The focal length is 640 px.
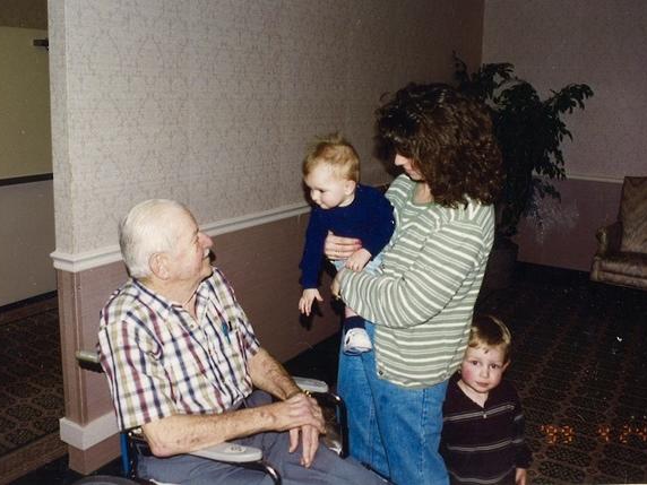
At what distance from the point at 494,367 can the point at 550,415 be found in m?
1.66

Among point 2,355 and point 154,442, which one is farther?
point 2,355

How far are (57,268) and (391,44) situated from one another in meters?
3.10

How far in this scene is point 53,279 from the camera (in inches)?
206

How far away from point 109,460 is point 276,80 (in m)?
2.14

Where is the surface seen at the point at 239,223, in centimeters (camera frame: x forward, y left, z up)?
(348, 46, 10)

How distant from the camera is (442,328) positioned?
5.92 ft

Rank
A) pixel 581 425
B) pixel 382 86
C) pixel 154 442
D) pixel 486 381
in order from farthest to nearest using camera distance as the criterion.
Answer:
pixel 382 86
pixel 581 425
pixel 486 381
pixel 154 442

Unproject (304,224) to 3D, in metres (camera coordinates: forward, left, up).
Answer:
(4.08, 0.12, 0.11)

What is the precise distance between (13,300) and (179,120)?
2787 mm

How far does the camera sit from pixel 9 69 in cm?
461

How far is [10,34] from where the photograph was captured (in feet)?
15.0

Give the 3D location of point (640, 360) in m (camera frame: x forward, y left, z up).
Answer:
(4.40, -2.15, -0.80)

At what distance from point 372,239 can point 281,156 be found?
5.03 feet

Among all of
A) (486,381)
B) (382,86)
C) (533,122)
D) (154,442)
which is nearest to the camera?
(154,442)

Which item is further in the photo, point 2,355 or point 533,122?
point 533,122

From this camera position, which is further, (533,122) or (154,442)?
(533,122)

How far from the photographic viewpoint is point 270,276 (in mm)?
3821

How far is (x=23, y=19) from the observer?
4.74m

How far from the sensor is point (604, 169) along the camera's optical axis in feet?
21.2

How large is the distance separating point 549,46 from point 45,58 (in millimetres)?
4696

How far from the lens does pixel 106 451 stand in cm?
291

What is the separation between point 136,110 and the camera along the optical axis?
2.74 m
